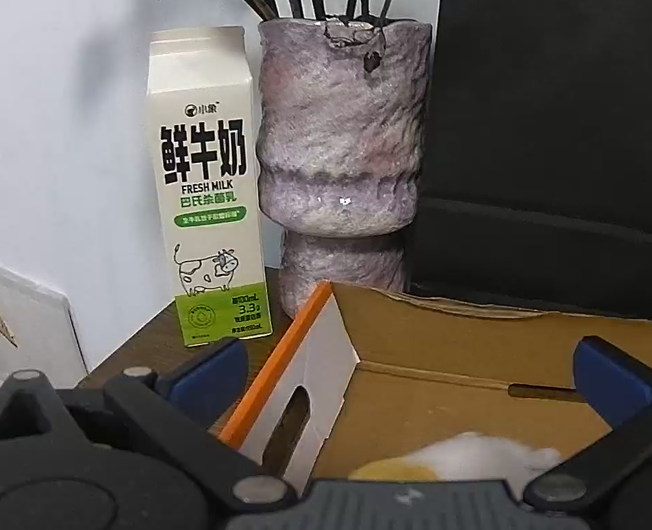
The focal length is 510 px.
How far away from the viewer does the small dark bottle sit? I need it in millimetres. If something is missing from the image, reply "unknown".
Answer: unknown
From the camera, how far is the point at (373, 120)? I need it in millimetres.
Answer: Roughly 318 mm.
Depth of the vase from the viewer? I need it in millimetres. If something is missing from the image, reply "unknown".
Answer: Roughly 325 mm.
